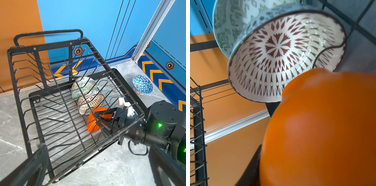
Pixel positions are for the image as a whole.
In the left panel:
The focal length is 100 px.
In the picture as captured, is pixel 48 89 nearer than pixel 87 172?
No

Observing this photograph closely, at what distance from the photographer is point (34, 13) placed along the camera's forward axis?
319mm

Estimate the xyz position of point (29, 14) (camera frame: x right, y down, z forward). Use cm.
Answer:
(-18.5, -21.7, 31.5)

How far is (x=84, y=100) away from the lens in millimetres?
377

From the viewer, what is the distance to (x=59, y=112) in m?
0.439

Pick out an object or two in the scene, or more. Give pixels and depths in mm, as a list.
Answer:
- dish rack (51, 46): 286 mm
- lattice bowl (143, 84): 579 mm
- orange bowl (91, 127): 389 mm

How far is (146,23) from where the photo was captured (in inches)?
22.56

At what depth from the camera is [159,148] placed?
8.3cm

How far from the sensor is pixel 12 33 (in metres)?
0.333

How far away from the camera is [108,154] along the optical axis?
0.390m

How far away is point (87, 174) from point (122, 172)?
0.408 feet

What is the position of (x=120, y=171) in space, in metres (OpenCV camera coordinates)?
(0.100, 0.261, 0.367)

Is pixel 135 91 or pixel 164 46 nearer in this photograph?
pixel 135 91

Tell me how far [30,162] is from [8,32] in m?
0.391

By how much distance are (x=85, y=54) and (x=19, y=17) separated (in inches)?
10.98

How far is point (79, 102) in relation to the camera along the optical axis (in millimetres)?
389

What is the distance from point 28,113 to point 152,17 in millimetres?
761

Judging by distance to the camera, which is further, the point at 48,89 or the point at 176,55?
the point at 176,55
